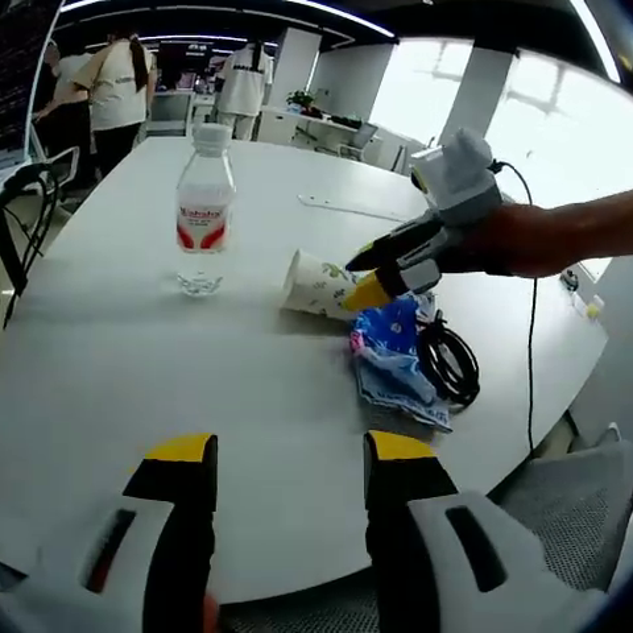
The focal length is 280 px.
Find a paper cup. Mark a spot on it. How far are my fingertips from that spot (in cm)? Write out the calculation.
Where the fingertips would meet: at (285, 421), depth ≈ 12.4 cm
Paper cup: at (318, 286), depth ≈ 26.6 cm
Forward = object depth − fingertip depth = 26.6 − 12.4 = 14.2 cm
Right of the fingertips ≈ 2.9 cm
Down from the fingertips ≈ -7.7 cm
Straight-line distance = √(forward² + right² + down²) = √(14.2² + 2.9² + (-7.7)²) = 16.4 cm
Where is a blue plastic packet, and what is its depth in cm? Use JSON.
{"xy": [383, 339], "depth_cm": 28.8}
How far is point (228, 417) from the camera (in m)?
0.209
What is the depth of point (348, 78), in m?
3.833
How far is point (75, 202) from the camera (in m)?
1.610
